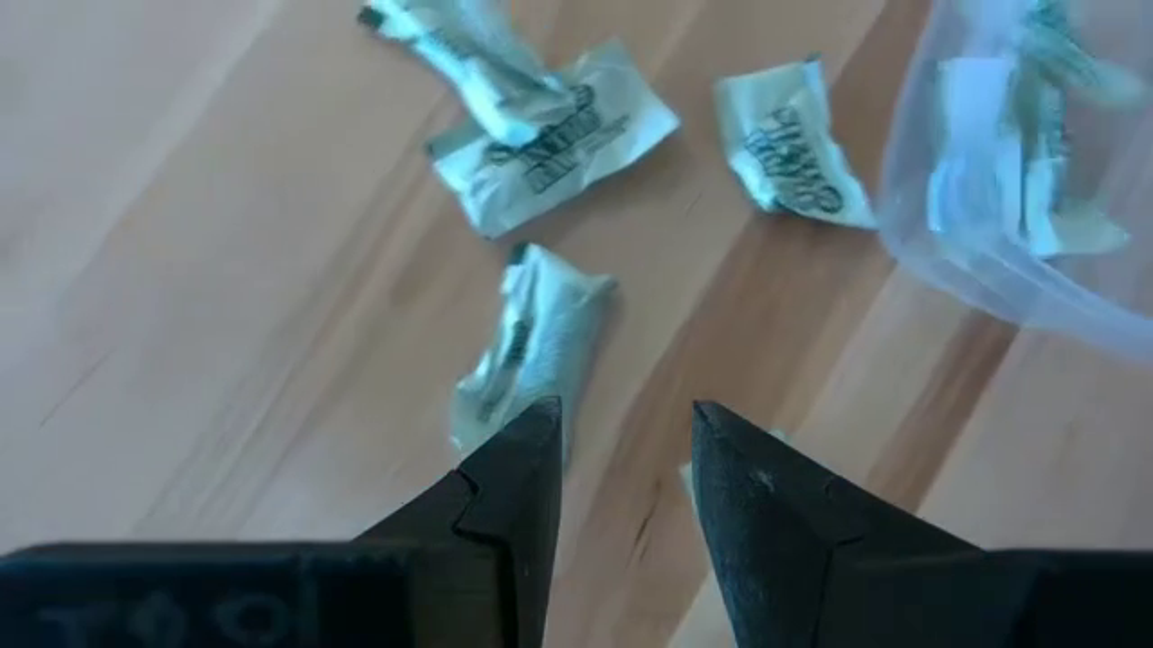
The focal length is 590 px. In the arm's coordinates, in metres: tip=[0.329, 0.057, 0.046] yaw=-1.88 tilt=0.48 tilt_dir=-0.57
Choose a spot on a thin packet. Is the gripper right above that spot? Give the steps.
Thin packet: at (534, 362)
Where the gripper would land: (596, 420)
Error right in the image: about -0.017 m
Error up in the image: about 0.016 m
Image right, in the arm's axes = (cos(yaw), sin(yaw)) = (cos(-1.88), sin(-1.88)) = (-0.304, -0.953)
Image up, in the arm's axes = (-sin(yaw), cos(yaw)) = (0.953, -0.304)
Move = error right * image right + error up * image up = -0.017 * (-0.304, -0.953) + 0.016 * (0.953, -0.304) = (0.020, 0.011) m
New position = tip + move = (0.329, 0.057) + (0.020, 0.011) = (0.349, 0.068) m
Distance to move = sqrt(0.020^2 + 0.011^2) = 0.023 m
Lined up (within 0.02 m)? 0.023 >= 0.02, so no
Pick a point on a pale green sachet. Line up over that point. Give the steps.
Pale green sachet: at (510, 180)
Where the gripper would land: (596, 420)
Error right in the image: about -0.024 m
Error up in the image: about 0.062 m
Image right, in the arm's axes = (cos(yaw), sin(yaw)) = (cos(-1.88), sin(-1.88)) = (-0.304, -0.953)
Image up, in the arm's axes = (-sin(yaw), cos(yaw)) = (0.953, -0.304)
Move = error right * image right + error up * image up = -0.024 * (-0.304, -0.953) + 0.062 * (0.953, -0.304) = (0.066, 0.004) m
New position = tip + move = (0.329, 0.057) + (0.066, 0.004) = (0.395, 0.061) m
Distance to move = sqrt(0.066^2 + 0.004^2) = 0.066 m
Lined up to begin with (within 0.02 m)? 0.066 >= 0.02, so no
